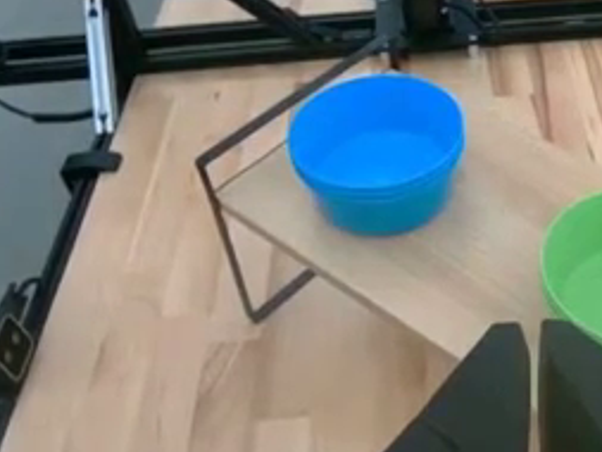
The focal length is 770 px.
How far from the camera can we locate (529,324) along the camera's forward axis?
46.2cm

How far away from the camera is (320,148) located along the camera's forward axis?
0.555 m

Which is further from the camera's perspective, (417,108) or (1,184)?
(1,184)

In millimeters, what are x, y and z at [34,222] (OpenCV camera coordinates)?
(-655, -9, 2126)

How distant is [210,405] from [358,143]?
24.1 centimetres

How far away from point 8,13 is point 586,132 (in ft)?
8.557

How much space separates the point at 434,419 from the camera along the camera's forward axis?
0.238ft

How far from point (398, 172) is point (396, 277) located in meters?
0.097

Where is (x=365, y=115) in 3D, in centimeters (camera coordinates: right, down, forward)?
(4.9, -8.2, 57.5)

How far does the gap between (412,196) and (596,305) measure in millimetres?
137

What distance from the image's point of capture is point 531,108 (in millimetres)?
827

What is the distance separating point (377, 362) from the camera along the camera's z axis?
0.635 meters

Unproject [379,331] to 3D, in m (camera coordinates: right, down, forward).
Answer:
(0.068, 0.090, 0.656)

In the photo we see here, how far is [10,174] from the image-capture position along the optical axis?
228.3cm

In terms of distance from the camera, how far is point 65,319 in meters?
0.738

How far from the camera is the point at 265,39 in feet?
3.229

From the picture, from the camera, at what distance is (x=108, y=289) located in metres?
0.756

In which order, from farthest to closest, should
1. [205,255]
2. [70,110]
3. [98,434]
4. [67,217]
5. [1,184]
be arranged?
[1,184], [70,110], [67,217], [205,255], [98,434]

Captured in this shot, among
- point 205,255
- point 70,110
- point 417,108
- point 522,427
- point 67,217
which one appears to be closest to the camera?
point 522,427

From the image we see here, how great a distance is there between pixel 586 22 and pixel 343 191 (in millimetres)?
560

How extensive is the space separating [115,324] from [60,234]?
0.459ft

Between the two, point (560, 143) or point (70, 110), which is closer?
point (560, 143)

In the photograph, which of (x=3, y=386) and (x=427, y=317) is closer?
(x=427, y=317)
